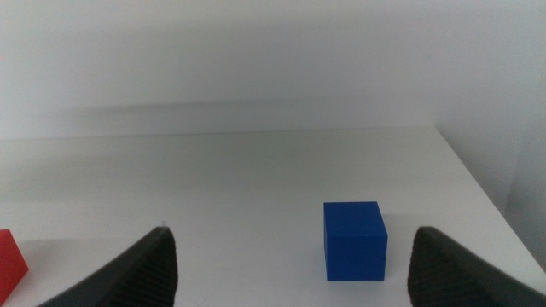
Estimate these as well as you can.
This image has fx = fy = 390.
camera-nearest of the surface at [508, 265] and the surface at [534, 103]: the surface at [508, 265]
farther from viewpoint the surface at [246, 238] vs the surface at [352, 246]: the surface at [246, 238]
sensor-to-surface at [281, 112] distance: 25.4 in
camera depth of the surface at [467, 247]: 15.0 in
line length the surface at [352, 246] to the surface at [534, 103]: 18.9 in
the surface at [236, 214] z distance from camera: 17.6 in
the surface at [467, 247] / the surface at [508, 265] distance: 1.4 in
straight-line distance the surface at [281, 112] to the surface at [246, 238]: 11.4 in
